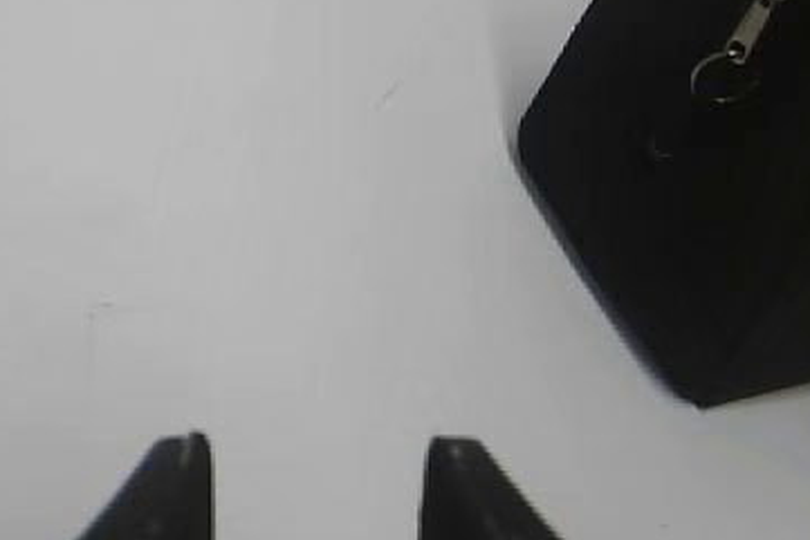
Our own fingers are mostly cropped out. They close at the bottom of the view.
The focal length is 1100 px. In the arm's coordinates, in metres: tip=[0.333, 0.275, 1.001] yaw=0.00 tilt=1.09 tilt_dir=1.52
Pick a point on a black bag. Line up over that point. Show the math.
Black bag: pixel (768, 131)
Where the gripper would land: below the image
Gap right in the image ≈ 0.145 m
Gap up in the image ≈ 0.188 m
Image right, in the arm's axes = (cos(yaw), sin(yaw)) = (cos(0.00), sin(0.00)) = (1.000, 0.000)
Image up, in the arm's axes = (-sin(yaw), cos(yaw)) = (0.000, 1.000)
Move = gap right · image right + gap up · image up = 0.145 · (1.000, 0.000) + 0.188 · (0.000, 1.000) = (0.145, 0.188) m
Goal = tip + move = (0.333, 0.275) + (0.145, 0.188) = (0.478, 0.463) m
Length of the move = √(0.145² + 0.188²) = 0.237 m
Already lined up (within 0.02 m)? 0.237 ≥ 0.02, so no
